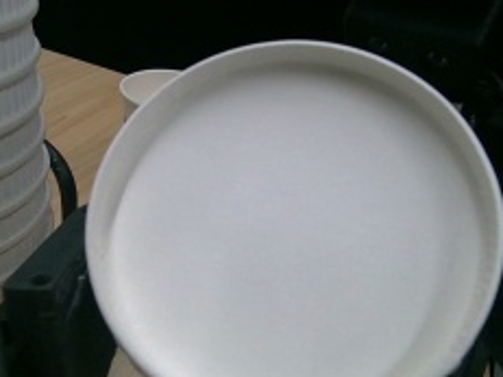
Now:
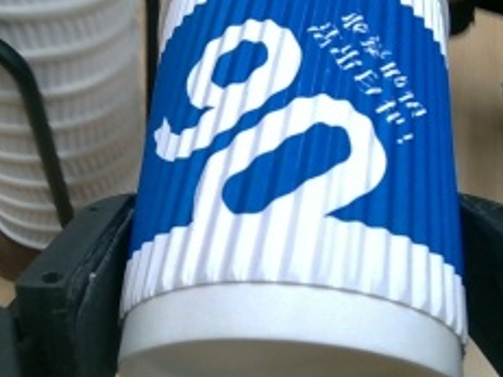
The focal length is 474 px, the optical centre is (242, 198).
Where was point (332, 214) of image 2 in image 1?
out of view
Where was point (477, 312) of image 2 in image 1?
on the gripper
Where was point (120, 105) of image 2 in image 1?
hidden
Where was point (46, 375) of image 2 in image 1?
on the gripper
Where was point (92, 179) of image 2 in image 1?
out of view
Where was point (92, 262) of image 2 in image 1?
on the gripper
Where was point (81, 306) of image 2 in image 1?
on the gripper
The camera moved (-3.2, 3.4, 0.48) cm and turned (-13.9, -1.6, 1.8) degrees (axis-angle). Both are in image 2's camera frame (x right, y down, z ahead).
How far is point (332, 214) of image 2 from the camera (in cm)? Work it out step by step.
In image 1: out of view, so can't triangulate
Depth by eye ≈ 6.0 cm
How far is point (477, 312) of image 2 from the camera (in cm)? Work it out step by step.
In image 1: it moves with the camera, so can't triangulate
Depth by eye ≈ 8.2 cm
